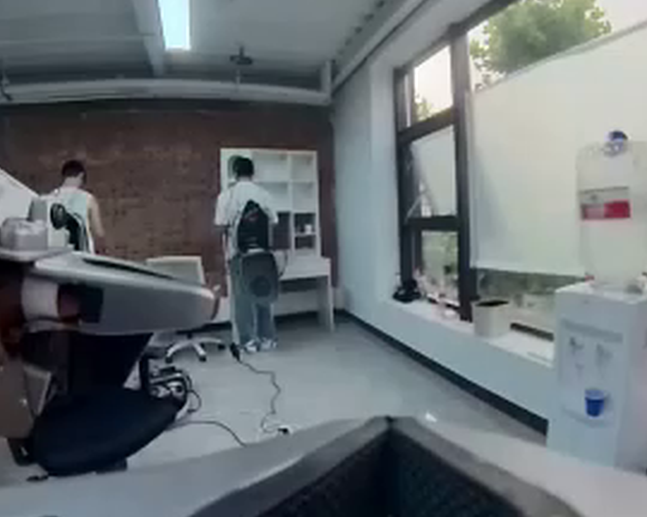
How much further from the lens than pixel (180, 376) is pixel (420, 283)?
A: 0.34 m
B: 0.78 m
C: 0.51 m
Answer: B
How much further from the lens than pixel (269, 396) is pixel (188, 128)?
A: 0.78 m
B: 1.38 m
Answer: B
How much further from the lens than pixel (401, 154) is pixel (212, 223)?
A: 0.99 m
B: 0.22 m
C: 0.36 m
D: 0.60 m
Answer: D
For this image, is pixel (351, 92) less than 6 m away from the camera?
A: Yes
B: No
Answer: A
